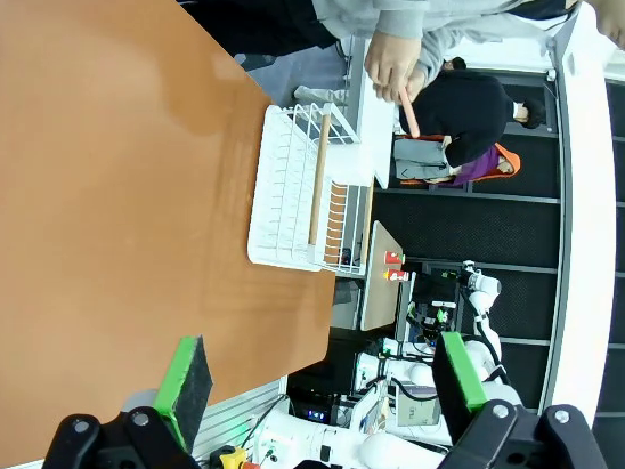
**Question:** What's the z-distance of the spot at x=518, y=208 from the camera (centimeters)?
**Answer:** Roughly 412 centimeters

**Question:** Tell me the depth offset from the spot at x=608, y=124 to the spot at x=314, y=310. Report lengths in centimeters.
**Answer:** Roughly -248 centimeters

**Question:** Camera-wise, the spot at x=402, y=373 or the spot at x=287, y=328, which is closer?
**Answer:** The spot at x=287, y=328

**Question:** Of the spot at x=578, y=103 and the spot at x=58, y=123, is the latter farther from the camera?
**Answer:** No

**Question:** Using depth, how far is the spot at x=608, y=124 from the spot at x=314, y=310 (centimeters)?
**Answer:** Roughly 432 centimeters

